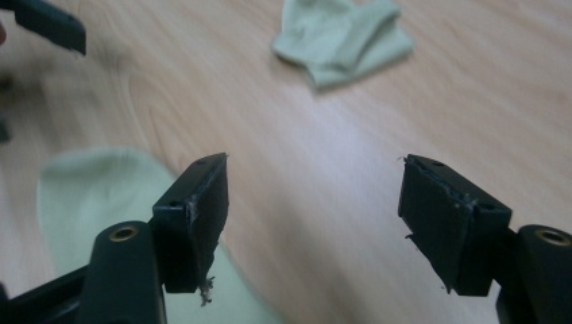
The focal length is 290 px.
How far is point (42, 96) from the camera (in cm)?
21.9
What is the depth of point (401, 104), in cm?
19.6
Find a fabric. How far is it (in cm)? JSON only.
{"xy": [341, 38], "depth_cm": 20.7}
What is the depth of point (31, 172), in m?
0.188
